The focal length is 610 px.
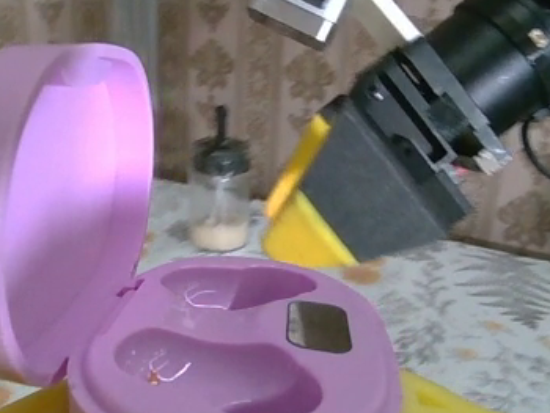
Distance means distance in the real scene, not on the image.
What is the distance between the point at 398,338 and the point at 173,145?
508 mm

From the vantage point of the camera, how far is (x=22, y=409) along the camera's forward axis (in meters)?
0.075

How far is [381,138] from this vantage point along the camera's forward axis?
0.218 m

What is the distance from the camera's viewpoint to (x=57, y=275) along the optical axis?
0.086 meters

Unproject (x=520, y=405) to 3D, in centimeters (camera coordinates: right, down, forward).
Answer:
(17.4, 14.1, 45.1)

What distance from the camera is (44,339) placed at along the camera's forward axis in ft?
0.256

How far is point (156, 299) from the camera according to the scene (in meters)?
0.082

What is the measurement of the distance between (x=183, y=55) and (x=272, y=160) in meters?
0.193

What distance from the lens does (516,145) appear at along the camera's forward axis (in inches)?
27.86

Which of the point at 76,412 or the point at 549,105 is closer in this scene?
the point at 76,412

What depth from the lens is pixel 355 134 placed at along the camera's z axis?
21.5cm

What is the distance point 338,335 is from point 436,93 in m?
0.169

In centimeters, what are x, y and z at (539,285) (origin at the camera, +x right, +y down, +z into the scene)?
(26.0, 7.7, 62.5)

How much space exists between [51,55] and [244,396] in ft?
0.144

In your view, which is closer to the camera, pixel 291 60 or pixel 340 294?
pixel 340 294

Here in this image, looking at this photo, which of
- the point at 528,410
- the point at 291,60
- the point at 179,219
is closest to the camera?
the point at 528,410

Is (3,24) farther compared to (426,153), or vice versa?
(3,24)

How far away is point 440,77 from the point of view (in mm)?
229

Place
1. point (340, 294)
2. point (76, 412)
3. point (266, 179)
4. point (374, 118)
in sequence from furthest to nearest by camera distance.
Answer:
1. point (266, 179)
2. point (374, 118)
3. point (340, 294)
4. point (76, 412)

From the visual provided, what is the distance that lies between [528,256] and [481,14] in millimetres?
546

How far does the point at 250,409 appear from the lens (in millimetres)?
71

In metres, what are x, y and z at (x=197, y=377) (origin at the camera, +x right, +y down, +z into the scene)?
(-0.009, 0.020, 0.072)

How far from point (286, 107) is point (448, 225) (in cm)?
59.8
